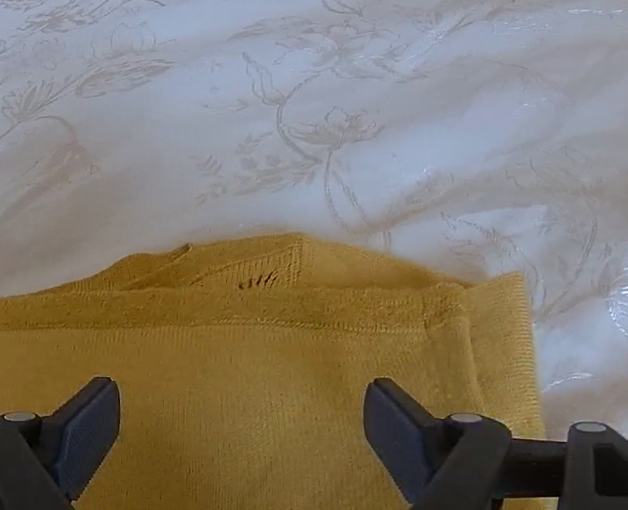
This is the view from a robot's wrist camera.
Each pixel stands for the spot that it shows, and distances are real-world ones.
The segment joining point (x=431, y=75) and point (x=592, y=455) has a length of 11.5 inches.
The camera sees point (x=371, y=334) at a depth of 7.6 inches.
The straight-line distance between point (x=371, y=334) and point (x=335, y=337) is 0.5 inches.
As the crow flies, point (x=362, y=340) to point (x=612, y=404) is 3.7 inches.
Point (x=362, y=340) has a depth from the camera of 7.6 inches.
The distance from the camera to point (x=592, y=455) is 3.2 inches.
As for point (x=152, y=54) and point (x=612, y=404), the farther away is point (x=152, y=54).
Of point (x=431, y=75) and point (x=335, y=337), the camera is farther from point (x=431, y=75).
